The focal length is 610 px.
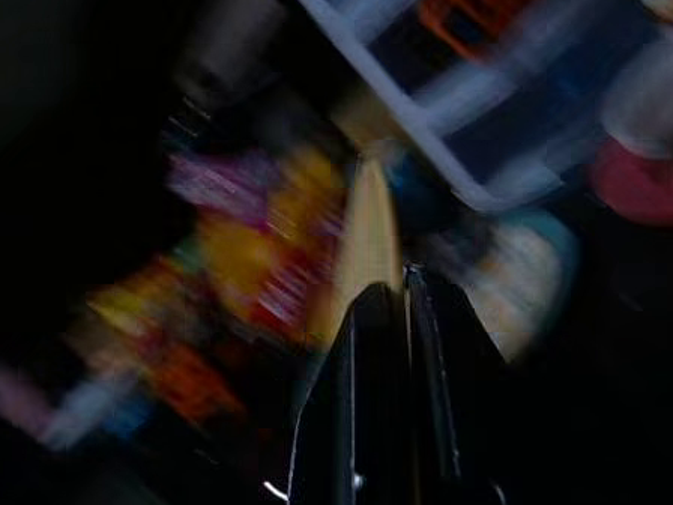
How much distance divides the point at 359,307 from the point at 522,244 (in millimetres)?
424

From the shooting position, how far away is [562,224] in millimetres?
474

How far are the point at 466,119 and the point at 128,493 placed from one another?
628mm

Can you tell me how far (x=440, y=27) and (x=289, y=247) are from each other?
10.02 inches

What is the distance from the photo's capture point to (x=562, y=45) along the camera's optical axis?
0.50m

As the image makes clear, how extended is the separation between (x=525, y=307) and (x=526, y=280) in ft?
0.09

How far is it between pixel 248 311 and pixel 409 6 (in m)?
0.34

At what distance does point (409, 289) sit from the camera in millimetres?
101

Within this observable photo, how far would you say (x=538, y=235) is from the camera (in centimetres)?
48.5

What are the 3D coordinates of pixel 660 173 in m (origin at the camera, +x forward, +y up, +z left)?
(0.367, 0.048, -0.199)

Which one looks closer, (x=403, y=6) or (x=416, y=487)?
(x=416, y=487)

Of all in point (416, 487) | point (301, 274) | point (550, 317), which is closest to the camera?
point (416, 487)

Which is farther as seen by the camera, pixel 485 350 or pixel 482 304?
pixel 482 304

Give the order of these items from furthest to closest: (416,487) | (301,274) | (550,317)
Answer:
(301,274)
(550,317)
(416,487)

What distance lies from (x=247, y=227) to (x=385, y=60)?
0.23 metres

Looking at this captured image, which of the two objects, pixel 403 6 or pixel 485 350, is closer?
pixel 485 350

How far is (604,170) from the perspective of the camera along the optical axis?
41.4cm

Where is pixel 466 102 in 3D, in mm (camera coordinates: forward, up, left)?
(543, 136, -118)

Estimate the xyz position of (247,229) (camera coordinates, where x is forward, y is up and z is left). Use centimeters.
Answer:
(65.1, 2.5, 9.5)

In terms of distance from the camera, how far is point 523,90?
0.52 meters

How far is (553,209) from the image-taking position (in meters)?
0.50

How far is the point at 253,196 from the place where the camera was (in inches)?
25.87

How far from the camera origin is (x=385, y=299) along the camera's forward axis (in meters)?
0.10
